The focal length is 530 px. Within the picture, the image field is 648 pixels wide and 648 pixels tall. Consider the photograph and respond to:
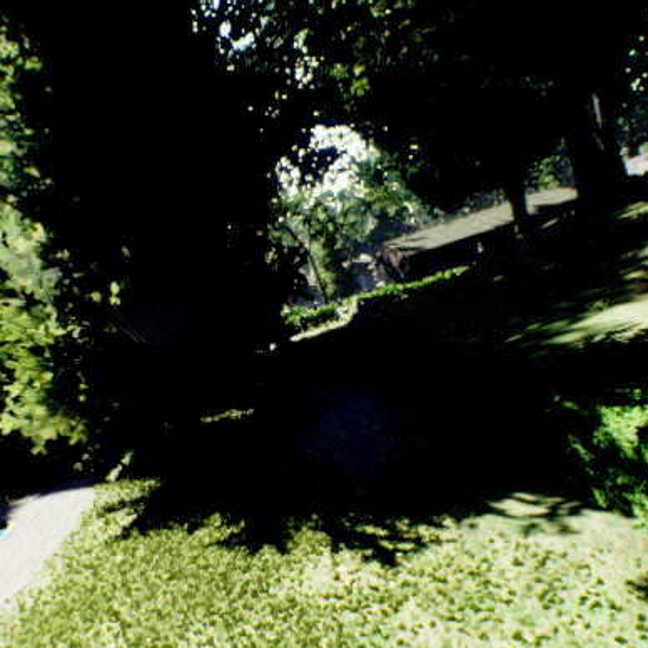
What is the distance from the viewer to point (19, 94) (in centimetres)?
1390

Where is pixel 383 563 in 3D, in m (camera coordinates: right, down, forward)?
(0.91, 3.93, 8.63)

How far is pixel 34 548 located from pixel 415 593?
11.3 metres

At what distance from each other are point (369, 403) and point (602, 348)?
713 centimetres

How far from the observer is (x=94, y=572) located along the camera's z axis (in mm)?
10882

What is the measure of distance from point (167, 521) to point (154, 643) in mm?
5129

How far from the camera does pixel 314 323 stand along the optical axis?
5954 centimetres

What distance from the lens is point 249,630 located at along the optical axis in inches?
299

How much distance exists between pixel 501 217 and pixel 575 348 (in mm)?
49744

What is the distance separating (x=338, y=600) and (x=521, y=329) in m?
16.5

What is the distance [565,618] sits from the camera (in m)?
6.58

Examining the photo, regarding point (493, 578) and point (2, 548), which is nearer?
point (493, 578)

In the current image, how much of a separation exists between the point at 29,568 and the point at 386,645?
10.0m

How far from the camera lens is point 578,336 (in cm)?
1852

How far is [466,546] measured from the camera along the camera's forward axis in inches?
339

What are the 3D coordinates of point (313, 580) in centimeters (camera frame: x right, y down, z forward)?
(-22, 429, 861)

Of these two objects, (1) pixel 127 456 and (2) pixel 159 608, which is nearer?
(2) pixel 159 608

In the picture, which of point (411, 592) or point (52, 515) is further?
point (52, 515)

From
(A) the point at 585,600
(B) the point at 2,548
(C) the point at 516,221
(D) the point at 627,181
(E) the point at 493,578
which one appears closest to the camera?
(A) the point at 585,600

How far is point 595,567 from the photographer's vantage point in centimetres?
744

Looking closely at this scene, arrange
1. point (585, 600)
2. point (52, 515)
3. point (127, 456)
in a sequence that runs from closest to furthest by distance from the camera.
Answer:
1. point (585, 600)
2. point (52, 515)
3. point (127, 456)

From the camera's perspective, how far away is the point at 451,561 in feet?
27.2

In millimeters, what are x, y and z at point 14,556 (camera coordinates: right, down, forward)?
(-8594, 6484, 13153)
